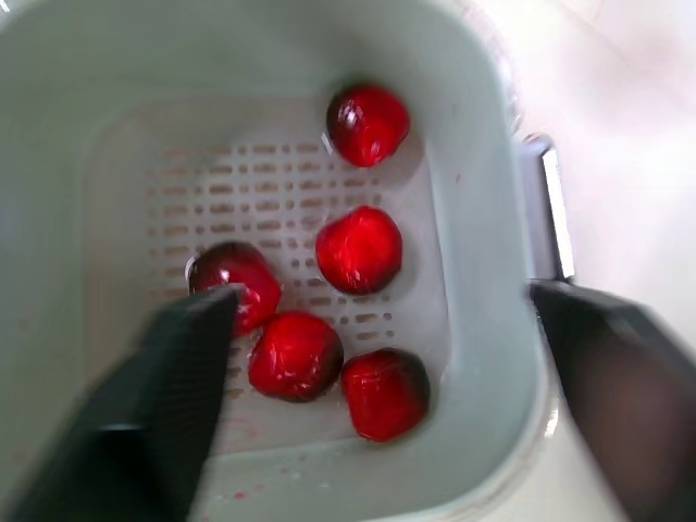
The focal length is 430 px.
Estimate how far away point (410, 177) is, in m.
0.180
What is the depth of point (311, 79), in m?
0.174
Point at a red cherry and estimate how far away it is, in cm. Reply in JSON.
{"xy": [368, 124], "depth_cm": 16.1}
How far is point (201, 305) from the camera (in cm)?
7.9
